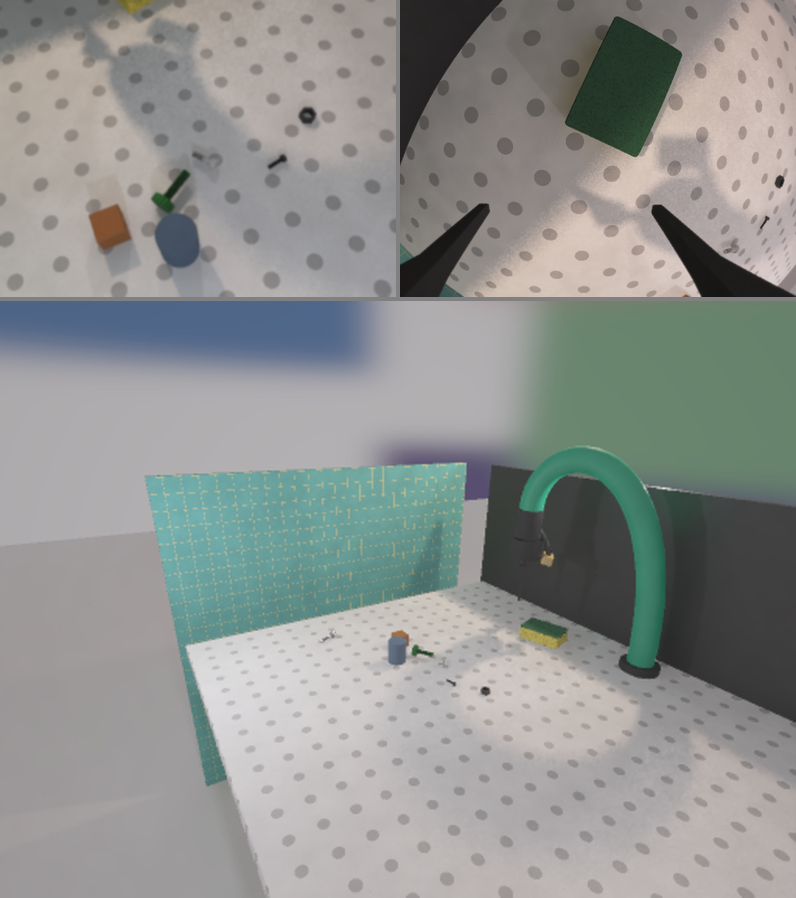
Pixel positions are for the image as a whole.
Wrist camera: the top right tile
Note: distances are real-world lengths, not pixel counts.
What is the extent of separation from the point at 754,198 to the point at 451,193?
1.464 ft

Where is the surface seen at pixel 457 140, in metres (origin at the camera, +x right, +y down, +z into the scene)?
(-0.159, -0.010, 0.187)

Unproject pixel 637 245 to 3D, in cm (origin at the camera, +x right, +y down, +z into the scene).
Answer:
(5.6, 12.7, 23.9)

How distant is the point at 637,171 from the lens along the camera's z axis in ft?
0.711

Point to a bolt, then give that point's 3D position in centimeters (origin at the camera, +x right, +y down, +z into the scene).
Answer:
(732,249), at (23.4, 16.8, 25.7)

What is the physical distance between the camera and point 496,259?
0.224 metres

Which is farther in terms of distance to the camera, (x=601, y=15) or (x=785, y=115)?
(x=785, y=115)

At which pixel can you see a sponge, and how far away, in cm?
(624, 87), 16.0 cm

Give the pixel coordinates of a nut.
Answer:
(780,181)

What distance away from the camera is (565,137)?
20.0 cm

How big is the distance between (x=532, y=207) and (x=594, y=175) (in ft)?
0.266

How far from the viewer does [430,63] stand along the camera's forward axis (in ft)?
0.447

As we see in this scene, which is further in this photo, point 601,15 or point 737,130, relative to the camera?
point 737,130

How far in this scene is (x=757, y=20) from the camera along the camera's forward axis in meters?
0.196

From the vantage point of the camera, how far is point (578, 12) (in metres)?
0.175

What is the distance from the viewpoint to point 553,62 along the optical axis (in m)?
0.184

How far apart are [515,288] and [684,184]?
0.946 feet

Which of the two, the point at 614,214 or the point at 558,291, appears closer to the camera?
the point at 614,214

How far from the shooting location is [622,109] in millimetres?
163

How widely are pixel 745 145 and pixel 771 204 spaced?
16.2cm
